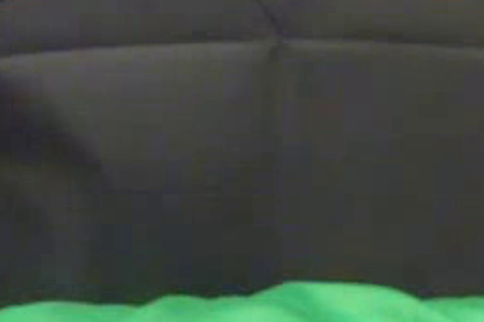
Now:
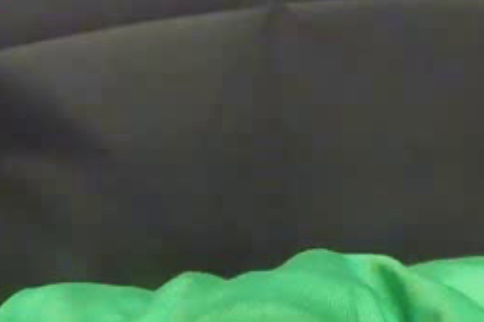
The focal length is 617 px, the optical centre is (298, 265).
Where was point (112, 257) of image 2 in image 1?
[94, 271]
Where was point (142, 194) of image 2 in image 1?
[127, 213]
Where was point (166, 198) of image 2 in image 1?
[150, 219]
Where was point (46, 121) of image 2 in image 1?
[43, 132]
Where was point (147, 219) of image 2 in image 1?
[129, 238]
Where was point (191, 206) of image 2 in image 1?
[173, 229]
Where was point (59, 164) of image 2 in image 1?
[50, 176]
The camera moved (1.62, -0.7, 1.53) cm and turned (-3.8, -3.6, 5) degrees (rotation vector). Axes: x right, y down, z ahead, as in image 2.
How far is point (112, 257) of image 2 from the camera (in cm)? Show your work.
In image 1: (94, 271)
Lens distortion: too large to triangulate
Depth ≈ 71.9 cm
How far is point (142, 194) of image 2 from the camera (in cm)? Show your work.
In image 1: (127, 213)
Lens distortion: too large to triangulate
Depth ≈ 67.7 cm
